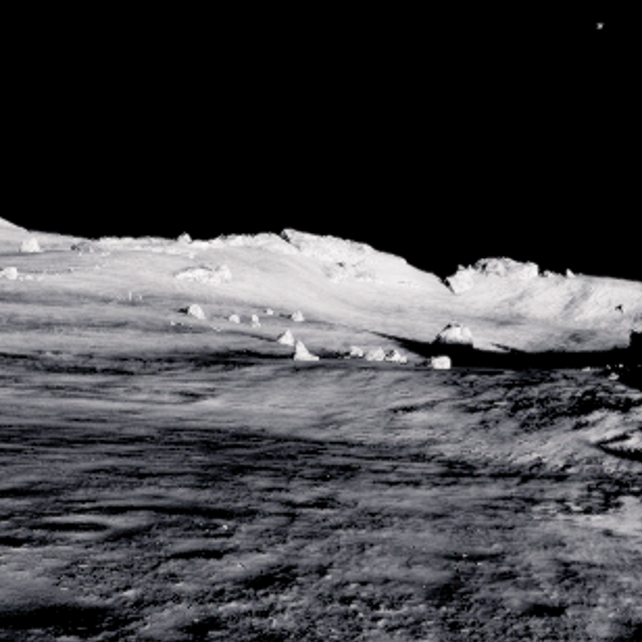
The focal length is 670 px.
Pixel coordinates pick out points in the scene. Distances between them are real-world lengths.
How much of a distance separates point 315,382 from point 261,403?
5100 mm

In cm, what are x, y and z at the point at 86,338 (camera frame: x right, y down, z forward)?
(-1532, 148, 4464)

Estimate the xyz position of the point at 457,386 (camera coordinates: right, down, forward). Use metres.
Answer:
(6.16, 3.11, 29.61)

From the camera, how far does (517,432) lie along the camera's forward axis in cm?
2262

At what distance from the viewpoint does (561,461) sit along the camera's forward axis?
19.6 metres

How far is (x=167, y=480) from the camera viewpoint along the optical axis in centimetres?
1171

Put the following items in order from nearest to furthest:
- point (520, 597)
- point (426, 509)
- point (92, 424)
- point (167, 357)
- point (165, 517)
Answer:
point (520, 597)
point (165, 517)
point (426, 509)
point (92, 424)
point (167, 357)

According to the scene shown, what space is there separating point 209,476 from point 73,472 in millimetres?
2370

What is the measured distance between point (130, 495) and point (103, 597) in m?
4.17

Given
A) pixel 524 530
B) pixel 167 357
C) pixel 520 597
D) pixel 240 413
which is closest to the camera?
pixel 520 597

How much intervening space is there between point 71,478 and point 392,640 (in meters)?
7.12

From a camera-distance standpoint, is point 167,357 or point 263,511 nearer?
point 263,511

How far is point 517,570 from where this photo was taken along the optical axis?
8.77 meters

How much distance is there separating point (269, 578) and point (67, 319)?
50.0 meters

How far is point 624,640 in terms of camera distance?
655 centimetres

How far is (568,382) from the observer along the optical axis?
30932 mm

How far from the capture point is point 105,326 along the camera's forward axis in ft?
172

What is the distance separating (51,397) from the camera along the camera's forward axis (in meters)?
22.7

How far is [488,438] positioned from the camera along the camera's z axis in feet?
71.9

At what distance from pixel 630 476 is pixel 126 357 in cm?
2670

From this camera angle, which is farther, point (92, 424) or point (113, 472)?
point (92, 424)

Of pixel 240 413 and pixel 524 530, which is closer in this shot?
pixel 524 530

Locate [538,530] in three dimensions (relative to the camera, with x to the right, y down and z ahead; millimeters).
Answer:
(3898, 3787, 11393)
